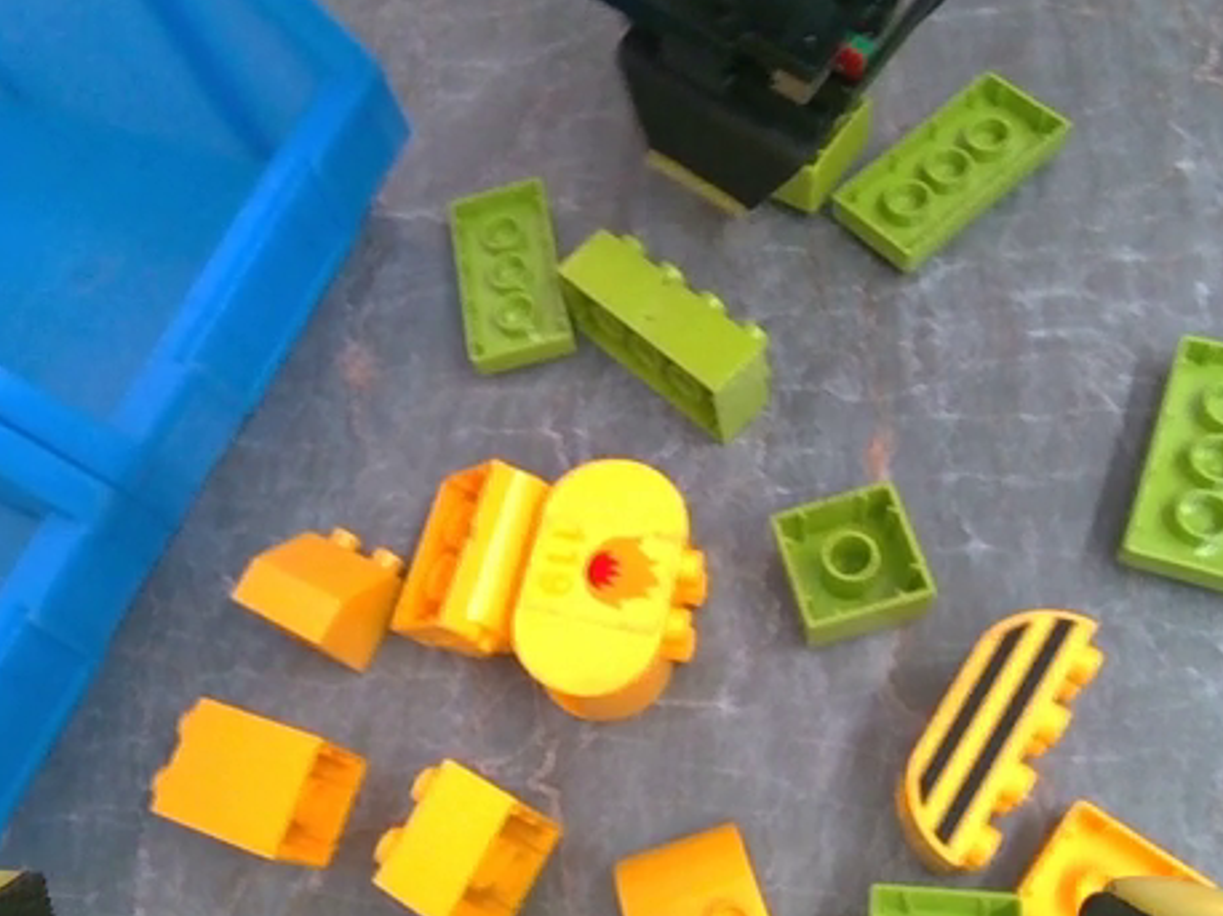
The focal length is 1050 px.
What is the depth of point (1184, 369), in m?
0.27
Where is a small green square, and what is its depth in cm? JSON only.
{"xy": [858, 572], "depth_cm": 27.3}
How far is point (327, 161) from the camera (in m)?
0.32
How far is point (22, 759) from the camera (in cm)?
28.8
